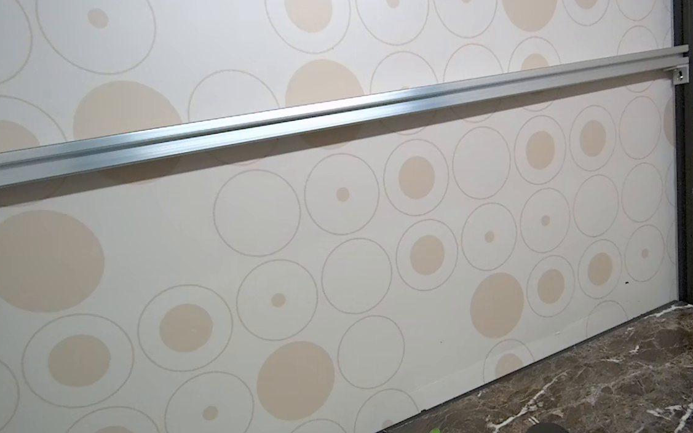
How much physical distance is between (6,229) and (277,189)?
0.276m

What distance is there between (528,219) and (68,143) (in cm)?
61.3

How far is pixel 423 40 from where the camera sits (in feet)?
1.879

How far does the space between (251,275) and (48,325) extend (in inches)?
8.49

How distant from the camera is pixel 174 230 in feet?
1.747

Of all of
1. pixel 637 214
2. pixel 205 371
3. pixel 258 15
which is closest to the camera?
pixel 258 15

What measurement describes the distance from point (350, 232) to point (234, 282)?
161mm

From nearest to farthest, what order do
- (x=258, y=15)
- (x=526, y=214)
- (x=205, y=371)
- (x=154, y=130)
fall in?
(x=154, y=130) → (x=258, y=15) → (x=205, y=371) → (x=526, y=214)

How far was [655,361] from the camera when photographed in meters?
0.557

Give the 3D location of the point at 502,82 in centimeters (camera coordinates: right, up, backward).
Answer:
(23.0, 18.3, -58.1)

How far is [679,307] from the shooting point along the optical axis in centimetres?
67.4

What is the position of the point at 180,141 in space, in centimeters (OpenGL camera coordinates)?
(-17.8, 7.6, -49.4)

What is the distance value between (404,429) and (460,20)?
1.810 feet

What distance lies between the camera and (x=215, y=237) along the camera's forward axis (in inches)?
21.44

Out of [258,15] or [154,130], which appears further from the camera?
[258,15]

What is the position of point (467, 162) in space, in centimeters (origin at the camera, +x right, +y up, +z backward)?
(18.8, 7.7, -61.5)

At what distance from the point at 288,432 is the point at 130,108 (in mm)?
433

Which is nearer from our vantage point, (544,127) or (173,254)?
(173,254)

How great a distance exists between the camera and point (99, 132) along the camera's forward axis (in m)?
0.501

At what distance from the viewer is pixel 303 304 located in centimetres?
58.0

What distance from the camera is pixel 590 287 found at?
693 mm

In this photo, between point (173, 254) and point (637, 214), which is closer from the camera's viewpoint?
point (173, 254)

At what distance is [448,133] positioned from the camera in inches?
23.68
